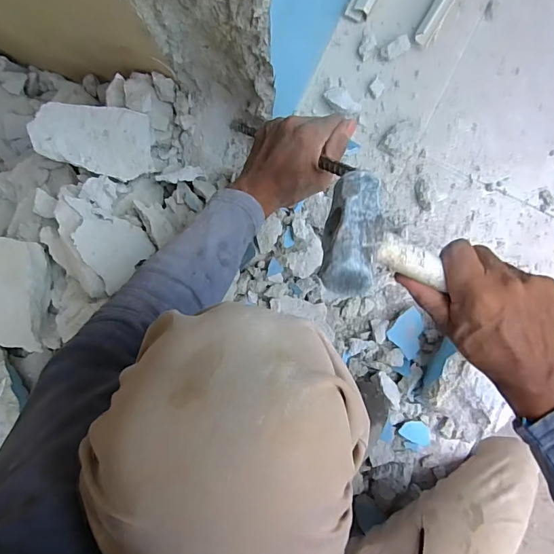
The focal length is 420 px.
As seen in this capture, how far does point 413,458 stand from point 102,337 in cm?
55.3

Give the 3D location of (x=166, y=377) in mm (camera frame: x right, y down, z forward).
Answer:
(-48, 44, 176)

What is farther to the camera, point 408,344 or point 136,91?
point 408,344

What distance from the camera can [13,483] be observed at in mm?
217

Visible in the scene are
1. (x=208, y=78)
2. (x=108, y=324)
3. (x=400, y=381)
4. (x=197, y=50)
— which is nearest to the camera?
(x=108, y=324)

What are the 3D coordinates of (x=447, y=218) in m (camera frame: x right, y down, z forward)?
(0.266, -0.088, 0.681)

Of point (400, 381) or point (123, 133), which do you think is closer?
point (123, 133)

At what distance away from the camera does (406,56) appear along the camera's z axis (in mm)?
687

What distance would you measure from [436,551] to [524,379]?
284mm

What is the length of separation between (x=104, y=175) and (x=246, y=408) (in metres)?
0.51

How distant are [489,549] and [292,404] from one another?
0.55 m

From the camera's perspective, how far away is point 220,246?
0.43 metres

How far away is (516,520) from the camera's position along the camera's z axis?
0.57 metres

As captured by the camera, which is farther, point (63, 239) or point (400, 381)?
point (400, 381)

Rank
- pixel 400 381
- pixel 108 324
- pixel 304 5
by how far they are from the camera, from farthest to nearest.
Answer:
pixel 304 5, pixel 400 381, pixel 108 324

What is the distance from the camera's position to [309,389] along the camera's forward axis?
6.69 inches

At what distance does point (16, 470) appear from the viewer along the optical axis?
8.84 inches

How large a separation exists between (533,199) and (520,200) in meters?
0.02

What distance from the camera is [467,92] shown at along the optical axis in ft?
2.26

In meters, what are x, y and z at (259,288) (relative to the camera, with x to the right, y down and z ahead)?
(-0.026, 0.018, 0.605)

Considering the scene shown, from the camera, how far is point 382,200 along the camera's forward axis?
68.5 centimetres

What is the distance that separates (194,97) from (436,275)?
0.43m

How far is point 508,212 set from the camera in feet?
2.24
